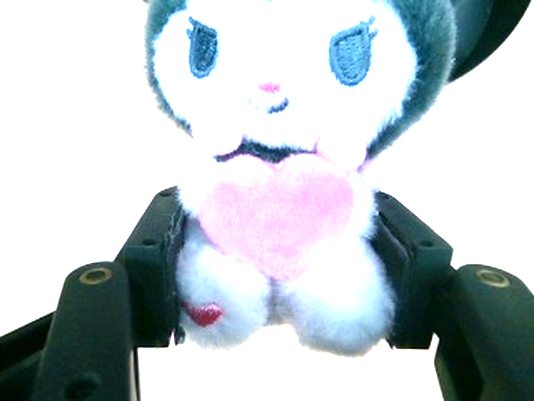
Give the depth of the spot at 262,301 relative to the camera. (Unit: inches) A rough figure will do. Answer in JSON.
{"estimate_in": 3}
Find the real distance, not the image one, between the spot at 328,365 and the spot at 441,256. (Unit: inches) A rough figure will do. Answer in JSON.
{"estimate_in": 5}
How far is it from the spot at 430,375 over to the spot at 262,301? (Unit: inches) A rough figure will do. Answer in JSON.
{"estimate_in": 6}
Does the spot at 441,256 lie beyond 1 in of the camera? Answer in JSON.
{"estimate": true}
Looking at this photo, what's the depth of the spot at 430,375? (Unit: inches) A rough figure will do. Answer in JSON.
{"estimate_in": 8}
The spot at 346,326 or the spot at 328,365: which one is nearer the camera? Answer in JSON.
{"estimate": "spot at 346,326"}
